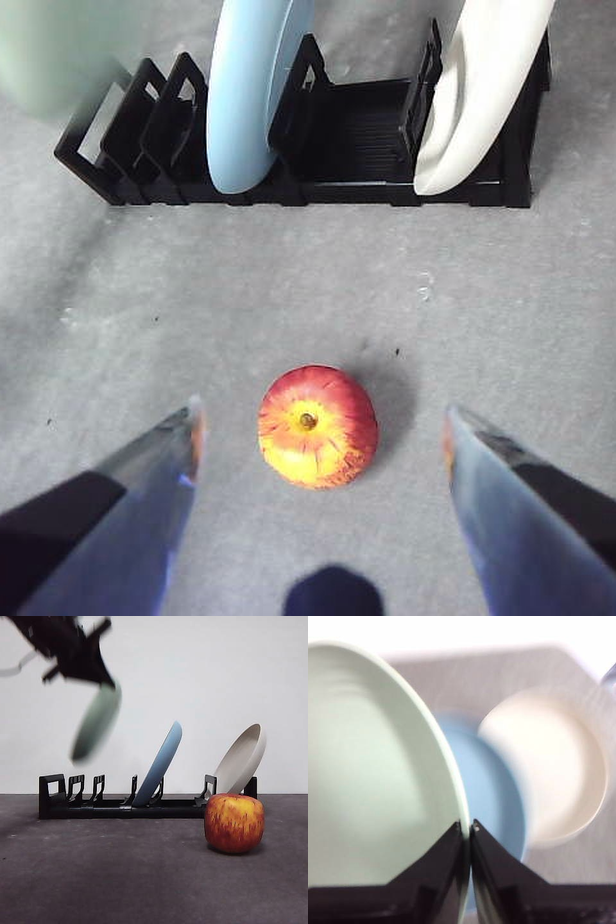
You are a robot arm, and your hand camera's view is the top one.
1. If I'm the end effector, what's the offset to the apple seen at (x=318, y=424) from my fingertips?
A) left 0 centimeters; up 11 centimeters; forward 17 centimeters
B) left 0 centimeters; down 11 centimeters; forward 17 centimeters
B)
